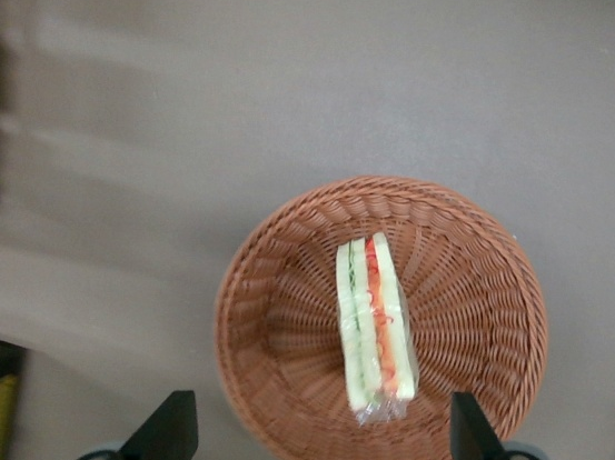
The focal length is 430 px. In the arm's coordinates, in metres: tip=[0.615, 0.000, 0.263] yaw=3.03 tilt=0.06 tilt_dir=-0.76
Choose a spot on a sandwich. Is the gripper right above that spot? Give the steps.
Sandwich: at (376, 328)
Spot straight below the gripper: (352, 295)
Error right in the image ≈ 0.018 m
Error up in the image ≈ -0.021 m
Image right, in the arm's axes = (cos(yaw), sin(yaw)) = (cos(3.03), sin(3.03)) = (-0.994, 0.111)
Image up, in the arm's axes = (-sin(yaw), cos(yaw)) = (-0.111, -0.994)
Move = error right · image right + error up · image up = 0.018 · (-0.994, 0.111) + (-0.021) · (-0.111, -0.994) = (-0.016, 0.023) m
Goal = tip + move = (0.615, 0.000) + (-0.016, 0.023) = (0.599, 0.023) m
Length of the move = √((-0.016)² + 0.023²) = 0.028 m
Lined up (within 0.02 m)? 0.028 ≥ 0.02, so no
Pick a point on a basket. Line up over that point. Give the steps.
Basket: at (477, 320)
Spot straight below the gripper: (352, 295)
Error right in the image ≈ 0.116 m
Error up in the image ≈ -0.039 m
Image right, in the arm's axes = (cos(yaw), sin(yaw)) = (cos(3.03), sin(3.03)) = (-0.994, 0.111)
Image up, in the arm's axes = (-sin(yaw), cos(yaw)) = (-0.111, -0.994)
Move = error right · image right + error up · image up = 0.116 · (-0.994, 0.111) + (-0.039) · (-0.111, -0.994) = (-0.111, 0.052) m
Goal = tip + move = (0.615, 0.000) + (-0.111, 0.052) = (0.504, 0.052) m
Length of the move = √((-0.111)² + 0.052²) = 0.123 m
Already lined up (within 0.02 m)? 0.123 ≥ 0.02, so no
